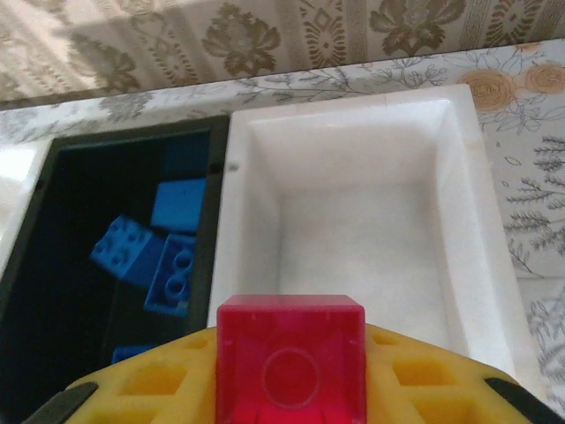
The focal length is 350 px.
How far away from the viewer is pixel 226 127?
0.186 m

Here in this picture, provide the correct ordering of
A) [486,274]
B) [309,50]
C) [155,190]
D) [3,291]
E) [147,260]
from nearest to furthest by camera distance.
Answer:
[486,274] < [3,291] < [147,260] < [155,190] < [309,50]

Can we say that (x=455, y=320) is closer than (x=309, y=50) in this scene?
Yes

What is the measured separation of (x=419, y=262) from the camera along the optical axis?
209 millimetres

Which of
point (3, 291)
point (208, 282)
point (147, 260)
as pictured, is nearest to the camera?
point (208, 282)

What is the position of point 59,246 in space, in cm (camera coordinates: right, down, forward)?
(-13.4, 2.1, 20.3)

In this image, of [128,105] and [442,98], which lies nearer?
[442,98]

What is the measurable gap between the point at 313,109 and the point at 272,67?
6.33 inches

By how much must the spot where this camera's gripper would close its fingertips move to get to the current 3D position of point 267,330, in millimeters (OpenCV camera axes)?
(-5, -12, -26)

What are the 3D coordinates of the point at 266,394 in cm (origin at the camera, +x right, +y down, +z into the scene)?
(-0.4, 3.6, 6.8)

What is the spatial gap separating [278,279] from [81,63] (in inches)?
11.25

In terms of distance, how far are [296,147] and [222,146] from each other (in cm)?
4.4

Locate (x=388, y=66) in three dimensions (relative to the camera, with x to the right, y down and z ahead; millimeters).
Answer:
(84, -117, 277)

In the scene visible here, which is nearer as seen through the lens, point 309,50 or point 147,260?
point 147,260

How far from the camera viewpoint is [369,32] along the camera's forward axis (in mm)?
277

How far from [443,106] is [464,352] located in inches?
4.70

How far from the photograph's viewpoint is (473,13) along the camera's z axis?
0.842ft

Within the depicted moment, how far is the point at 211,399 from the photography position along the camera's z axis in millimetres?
67

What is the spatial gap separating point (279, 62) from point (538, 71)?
7.94 inches

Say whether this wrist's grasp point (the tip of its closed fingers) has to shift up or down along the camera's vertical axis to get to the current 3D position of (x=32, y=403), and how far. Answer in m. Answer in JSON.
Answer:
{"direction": "down", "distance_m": 0.066}

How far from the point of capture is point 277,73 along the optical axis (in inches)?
12.66

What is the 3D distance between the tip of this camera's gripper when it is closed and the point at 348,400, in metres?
0.028

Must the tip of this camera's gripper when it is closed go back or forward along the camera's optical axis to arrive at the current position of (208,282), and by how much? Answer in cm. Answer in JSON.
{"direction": "forward", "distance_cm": 6.0}

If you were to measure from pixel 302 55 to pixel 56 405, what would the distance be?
0.303 meters

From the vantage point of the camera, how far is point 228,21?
0.905 feet

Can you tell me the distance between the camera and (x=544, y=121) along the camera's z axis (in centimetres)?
22.9

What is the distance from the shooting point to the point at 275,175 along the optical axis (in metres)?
0.222
